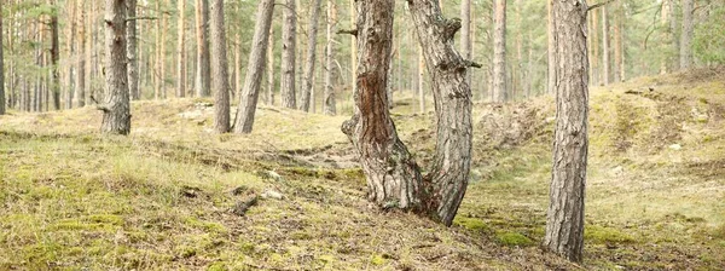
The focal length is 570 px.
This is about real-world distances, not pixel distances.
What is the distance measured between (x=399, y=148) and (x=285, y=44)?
1163cm

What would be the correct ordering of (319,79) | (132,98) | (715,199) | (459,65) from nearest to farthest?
1. (459,65)
2. (715,199)
3. (132,98)
4. (319,79)

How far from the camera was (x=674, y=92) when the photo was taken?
15.0m

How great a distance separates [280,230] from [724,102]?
13.4 metres

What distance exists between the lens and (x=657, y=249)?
721 centimetres

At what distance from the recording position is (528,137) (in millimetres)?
14375

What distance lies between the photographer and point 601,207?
31.5 feet

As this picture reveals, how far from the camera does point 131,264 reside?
11.9 ft

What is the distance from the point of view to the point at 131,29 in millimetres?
18969

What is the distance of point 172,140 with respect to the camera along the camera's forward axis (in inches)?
462

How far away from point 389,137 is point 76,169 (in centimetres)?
332

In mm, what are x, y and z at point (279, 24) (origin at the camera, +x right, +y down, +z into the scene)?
(-4901, -6547, 33531)

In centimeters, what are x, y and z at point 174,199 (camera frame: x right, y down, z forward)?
(-173, 58, 521)

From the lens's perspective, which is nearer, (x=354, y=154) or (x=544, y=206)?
(x=544, y=206)

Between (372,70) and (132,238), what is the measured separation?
3226 mm

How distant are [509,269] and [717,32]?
1329 centimetres

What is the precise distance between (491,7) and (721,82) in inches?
616

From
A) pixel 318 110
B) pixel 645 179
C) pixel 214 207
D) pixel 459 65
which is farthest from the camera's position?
pixel 318 110

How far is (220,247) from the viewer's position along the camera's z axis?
4156mm

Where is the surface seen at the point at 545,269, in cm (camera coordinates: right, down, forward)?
(169, 123, 522)

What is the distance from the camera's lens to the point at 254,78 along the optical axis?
13.5 meters

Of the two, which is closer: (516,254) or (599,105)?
(516,254)

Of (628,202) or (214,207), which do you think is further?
(628,202)
